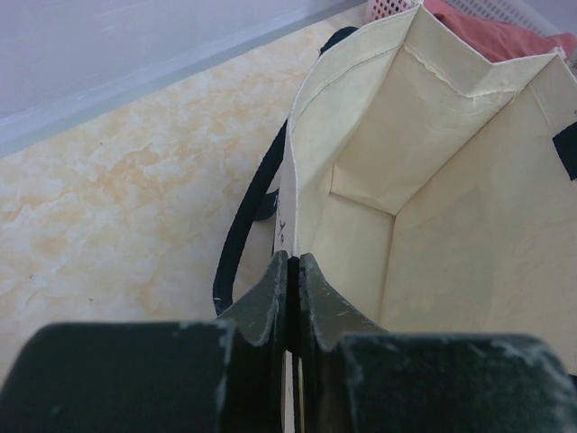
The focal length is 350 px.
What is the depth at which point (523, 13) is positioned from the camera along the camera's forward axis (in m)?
0.631

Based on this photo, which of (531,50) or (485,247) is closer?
(485,247)

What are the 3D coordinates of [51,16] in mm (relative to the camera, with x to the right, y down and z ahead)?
(-239, -199, 345)

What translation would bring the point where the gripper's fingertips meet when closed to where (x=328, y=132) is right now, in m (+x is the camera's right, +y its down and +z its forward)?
(0.027, -0.086, 0.130)

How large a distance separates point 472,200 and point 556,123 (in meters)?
0.080

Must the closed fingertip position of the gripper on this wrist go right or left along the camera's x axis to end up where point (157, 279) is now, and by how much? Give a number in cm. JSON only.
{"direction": "left", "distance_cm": 13.7}

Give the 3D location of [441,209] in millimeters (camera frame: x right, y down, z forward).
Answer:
(139, -7, 329)

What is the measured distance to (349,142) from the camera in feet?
1.110

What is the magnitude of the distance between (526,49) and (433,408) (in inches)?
26.68

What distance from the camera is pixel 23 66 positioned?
0.359 m

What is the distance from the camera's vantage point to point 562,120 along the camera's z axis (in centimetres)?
22.7

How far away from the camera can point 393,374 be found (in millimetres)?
31

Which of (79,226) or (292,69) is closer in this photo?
(79,226)

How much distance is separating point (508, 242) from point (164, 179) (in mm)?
344

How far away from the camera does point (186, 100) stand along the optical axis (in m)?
0.465

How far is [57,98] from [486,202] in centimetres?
46.7

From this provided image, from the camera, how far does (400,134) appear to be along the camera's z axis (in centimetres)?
31.4

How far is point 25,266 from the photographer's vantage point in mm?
326

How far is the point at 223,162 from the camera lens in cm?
43.4

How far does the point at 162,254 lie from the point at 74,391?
354mm

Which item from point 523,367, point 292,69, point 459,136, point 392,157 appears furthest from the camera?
point 292,69

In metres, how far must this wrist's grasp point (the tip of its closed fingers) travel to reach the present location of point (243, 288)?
0.232

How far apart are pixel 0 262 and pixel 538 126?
463mm

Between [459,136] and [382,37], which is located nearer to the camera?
[382,37]

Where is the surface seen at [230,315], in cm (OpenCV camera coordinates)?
(-1.5, 2.3, 8.4)

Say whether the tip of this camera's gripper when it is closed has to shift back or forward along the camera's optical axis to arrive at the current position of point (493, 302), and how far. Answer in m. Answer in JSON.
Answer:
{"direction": "forward", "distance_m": 0.090}

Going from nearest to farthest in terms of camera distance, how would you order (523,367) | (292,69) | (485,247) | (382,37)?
(523,367) < (382,37) < (485,247) < (292,69)
